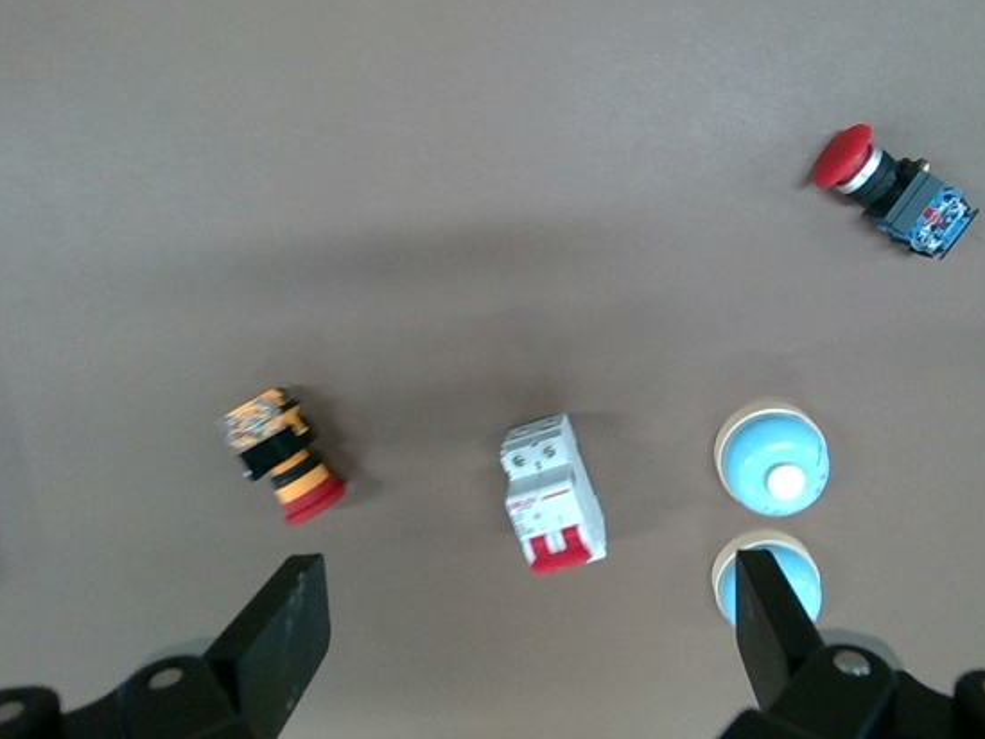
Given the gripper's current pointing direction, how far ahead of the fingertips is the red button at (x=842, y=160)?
Looks like 7.9 in.
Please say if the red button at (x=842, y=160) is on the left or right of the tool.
For the red button at (x=842, y=160), it's right.
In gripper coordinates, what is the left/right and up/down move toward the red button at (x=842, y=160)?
Aligning the claw with the red button at (x=842, y=160) in the end effector's frame takes 5.8 in to the right and 4.5 in up.
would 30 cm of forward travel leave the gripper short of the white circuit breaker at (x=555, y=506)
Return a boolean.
False
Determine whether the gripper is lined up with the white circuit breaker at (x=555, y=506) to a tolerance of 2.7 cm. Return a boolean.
False
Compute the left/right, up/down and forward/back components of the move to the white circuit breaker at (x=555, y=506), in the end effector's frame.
Move 0.1 in to the right, 2.5 in down and 7.4 in forward.
